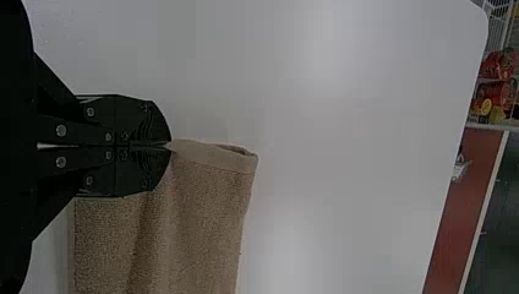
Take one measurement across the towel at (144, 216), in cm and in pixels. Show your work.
True span ~ 14.2 cm
Edge pixels: (71, 216), (244, 216)
Span in pixels = 244 - 71 = 173 px
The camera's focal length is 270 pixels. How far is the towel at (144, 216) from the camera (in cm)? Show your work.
Depth = focal length * true span / span in pixels = 270 * 14.2 / 173 = 22.2 cm
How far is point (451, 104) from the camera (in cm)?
42.6
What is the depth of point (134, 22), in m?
0.207
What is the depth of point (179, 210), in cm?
23.5
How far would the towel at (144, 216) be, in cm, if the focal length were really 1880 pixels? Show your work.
Depth = focal length * true span / span in pixels = 1880 * 14.2 / 173 = 154.3 cm
